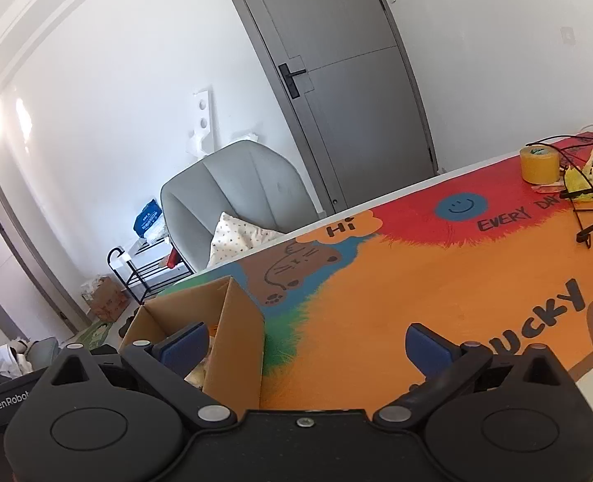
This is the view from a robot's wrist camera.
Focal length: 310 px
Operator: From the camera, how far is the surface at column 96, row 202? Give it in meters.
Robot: Roughly 1.958 m from the viewpoint.
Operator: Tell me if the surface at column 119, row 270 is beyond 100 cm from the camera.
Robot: Yes.
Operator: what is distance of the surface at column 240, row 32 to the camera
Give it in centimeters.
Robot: That's 148.5 cm.
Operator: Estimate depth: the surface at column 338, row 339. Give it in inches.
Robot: I'd estimate 13.2 in.
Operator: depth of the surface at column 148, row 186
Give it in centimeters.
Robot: Looks like 192.7 cm.
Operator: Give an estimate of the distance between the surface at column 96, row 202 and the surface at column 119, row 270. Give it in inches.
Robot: About 21.7 in, straight-line.
